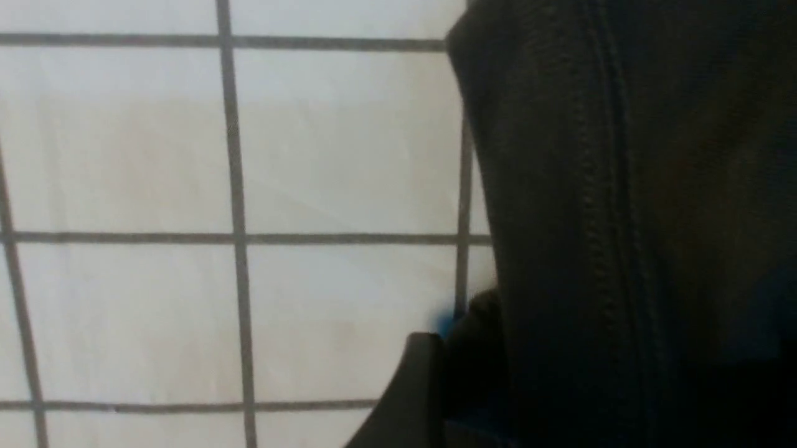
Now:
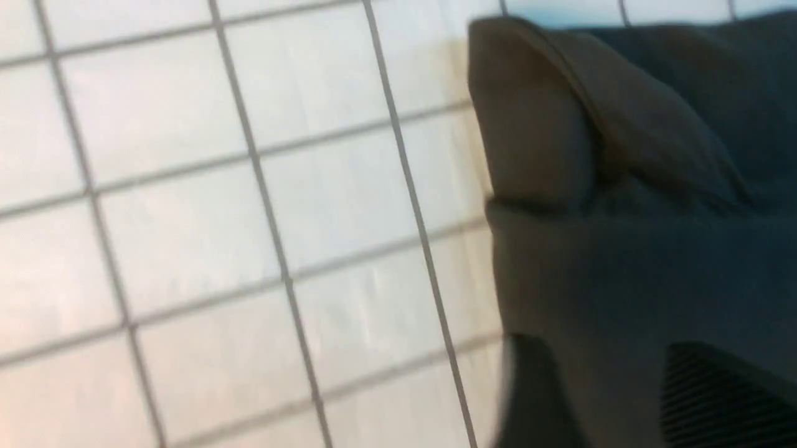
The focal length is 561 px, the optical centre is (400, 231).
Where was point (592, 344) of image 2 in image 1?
out of view
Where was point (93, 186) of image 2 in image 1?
out of view
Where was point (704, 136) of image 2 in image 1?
out of view
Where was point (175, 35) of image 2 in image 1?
out of view
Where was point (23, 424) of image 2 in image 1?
out of view
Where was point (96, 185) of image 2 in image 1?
out of view
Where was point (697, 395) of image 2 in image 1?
on the gripper
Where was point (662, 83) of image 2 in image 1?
out of view
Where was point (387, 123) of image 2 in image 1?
out of view
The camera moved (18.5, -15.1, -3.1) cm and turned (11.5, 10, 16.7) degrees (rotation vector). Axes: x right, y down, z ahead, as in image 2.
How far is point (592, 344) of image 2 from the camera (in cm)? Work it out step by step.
Same point in image 1: out of view, so can't triangulate
Depth by eye ≈ 21.2 cm
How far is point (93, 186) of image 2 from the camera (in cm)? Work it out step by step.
Same point in image 1: out of view, so can't triangulate
Depth by eye ≈ 18.2 cm
